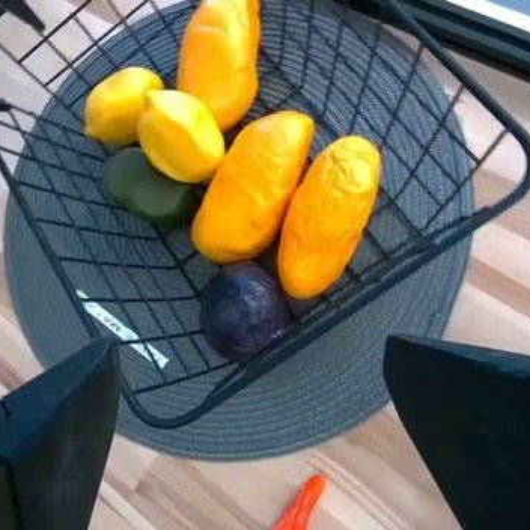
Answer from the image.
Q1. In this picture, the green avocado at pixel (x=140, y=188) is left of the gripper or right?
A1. left

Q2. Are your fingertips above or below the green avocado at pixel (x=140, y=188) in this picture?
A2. Below

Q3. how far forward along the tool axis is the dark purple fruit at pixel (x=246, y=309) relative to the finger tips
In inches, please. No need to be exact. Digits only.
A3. 7

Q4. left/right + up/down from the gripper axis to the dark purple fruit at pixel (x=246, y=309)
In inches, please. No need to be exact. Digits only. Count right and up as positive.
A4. 1, -3

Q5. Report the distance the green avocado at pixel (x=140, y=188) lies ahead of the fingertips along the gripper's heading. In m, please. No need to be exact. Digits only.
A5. 0.26

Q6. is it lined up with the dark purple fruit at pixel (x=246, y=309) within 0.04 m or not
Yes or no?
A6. No

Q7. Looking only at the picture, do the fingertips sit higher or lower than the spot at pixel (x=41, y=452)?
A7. Higher

